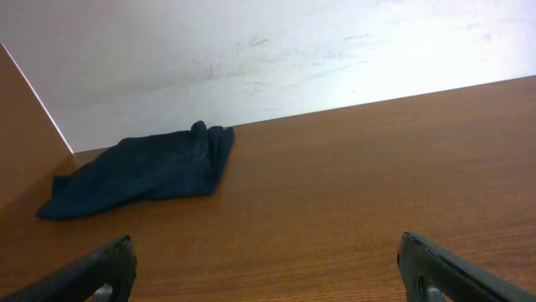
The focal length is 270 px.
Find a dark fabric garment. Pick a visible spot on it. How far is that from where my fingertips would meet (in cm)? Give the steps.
Where the fingertips would meet: at (266, 248), depth: about 9.5 cm
Dark fabric garment: at (166, 166), depth: about 47.0 cm
Forward = object depth - fingertip depth = 47.0 - 9.5 = 37.5 cm
Right of the fingertips: about -17.8 cm
Down from the fingertips: about -0.8 cm
Straight-line distance = sqrt(forward^2 + right^2 + down^2) = sqrt(37.5^2 + (-17.8)^2 + (-0.8)^2) = 41.5 cm
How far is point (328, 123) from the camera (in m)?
0.561
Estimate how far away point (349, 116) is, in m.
0.573
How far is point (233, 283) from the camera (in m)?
0.284
